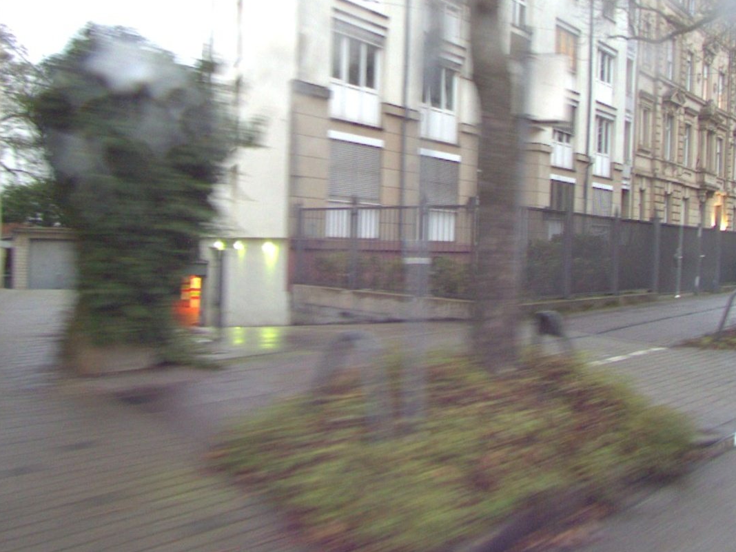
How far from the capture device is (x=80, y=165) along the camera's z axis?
576cm

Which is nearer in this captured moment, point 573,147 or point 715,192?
point 573,147

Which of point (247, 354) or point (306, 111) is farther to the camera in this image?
point (306, 111)

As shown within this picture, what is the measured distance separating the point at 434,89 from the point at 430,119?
18 centimetres

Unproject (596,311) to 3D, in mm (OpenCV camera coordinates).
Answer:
(4555, 688, 14131)

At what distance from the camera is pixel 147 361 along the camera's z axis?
6.76 m

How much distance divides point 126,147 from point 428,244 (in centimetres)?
315

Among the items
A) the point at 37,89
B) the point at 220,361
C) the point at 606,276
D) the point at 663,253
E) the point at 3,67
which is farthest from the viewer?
the point at 663,253

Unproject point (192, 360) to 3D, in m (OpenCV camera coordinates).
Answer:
(-1.83, 0.84, 7.01)

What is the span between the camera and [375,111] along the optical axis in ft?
61.2

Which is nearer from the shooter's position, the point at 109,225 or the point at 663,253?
the point at 109,225

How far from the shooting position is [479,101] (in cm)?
536

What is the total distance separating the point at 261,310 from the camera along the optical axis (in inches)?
777

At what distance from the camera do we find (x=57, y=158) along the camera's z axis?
19.4ft

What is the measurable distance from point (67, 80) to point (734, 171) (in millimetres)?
45461

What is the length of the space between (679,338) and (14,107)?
9686 mm

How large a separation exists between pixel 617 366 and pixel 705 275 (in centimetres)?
1425

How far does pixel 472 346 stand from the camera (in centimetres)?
526

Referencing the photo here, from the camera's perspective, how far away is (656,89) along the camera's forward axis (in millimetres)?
33696

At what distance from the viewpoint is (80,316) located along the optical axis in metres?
6.22

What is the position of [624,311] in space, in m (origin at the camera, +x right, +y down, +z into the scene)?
(5.17, 0.68, 14.36)

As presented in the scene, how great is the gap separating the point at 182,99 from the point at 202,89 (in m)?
0.23

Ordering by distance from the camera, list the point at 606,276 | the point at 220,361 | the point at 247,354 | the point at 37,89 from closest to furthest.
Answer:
the point at 37,89, the point at 220,361, the point at 247,354, the point at 606,276
